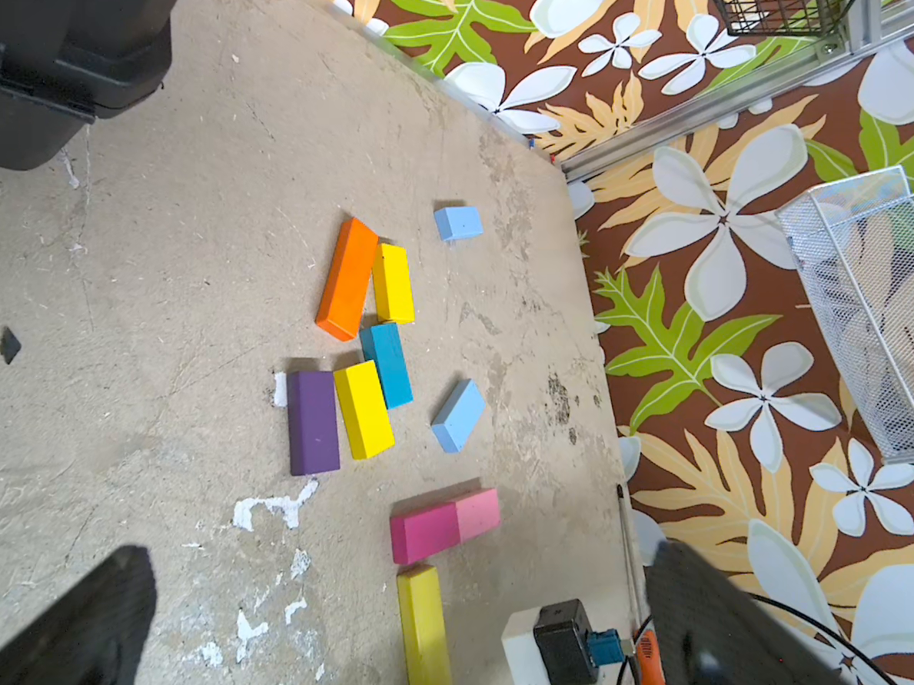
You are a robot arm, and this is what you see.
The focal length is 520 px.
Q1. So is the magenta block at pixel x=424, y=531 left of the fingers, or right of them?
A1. right

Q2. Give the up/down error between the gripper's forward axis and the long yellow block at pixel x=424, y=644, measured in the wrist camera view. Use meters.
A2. 0.278m down

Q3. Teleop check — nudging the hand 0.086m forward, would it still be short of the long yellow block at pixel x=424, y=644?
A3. yes

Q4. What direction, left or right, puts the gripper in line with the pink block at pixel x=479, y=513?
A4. right

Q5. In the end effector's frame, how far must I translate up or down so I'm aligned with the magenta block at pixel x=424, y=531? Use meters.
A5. 0.235m down

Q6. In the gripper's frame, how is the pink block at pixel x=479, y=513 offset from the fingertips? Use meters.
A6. 0.057m to the right, then 0.266m down, then 0.240m forward

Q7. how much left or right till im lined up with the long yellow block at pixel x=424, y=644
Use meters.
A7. 0.010m to the right

